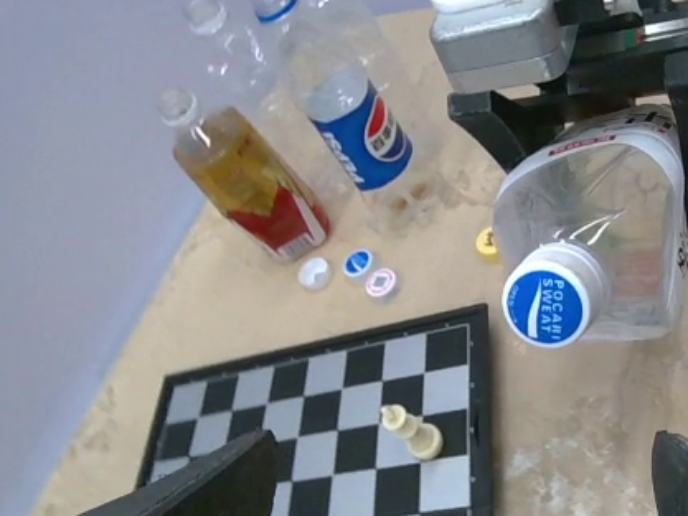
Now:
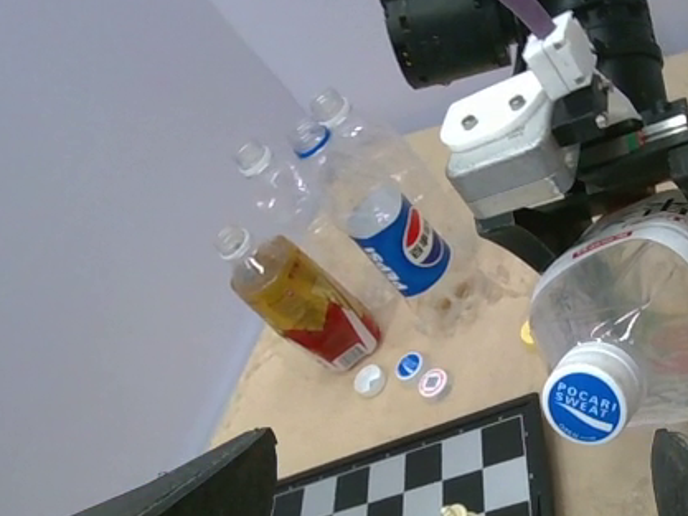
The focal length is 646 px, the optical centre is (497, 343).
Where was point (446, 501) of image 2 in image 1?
[385, 402]
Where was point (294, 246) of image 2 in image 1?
[246, 121]
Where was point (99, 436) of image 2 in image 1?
[18, 300]
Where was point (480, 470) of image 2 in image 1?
[422, 374]
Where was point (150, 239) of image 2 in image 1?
[83, 93]
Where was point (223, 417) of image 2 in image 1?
[155, 295]
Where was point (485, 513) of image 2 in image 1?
[423, 417]
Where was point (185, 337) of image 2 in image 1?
[118, 206]
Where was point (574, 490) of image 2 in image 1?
[513, 403]
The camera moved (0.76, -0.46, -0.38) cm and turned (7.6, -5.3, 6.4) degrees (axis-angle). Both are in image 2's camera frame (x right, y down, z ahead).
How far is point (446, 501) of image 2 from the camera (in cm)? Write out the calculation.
Match in image 1: (385, 402)
Lens distortion: small
With the camera's turn undone = (385, 402) rotated by (-7.6, 5.3, -6.4) degrees = (456, 498)
Shift in x = 456 - 446 = 10 px
Pixels from centre = 456 - 497 = -41 px
Depth = (focal length * move right - pixels from centre * move ahead) / shift = (646 * 0.76 - (-41) * (-0.38)) / 10 = (490.96 - 15.58) / 10 = 475.38 / 10 = 47.5 cm
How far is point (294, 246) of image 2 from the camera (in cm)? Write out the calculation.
Match in image 1: (246, 121)
Lens distortion: small
With the camera's turn undone = (246, 121) rotated by (-7.6, 5.3, -6.4) degrees = (302, 242)
Shift in x = 302 - 294 = 8 px, too small to triangulate
Depth: about 57.7 cm
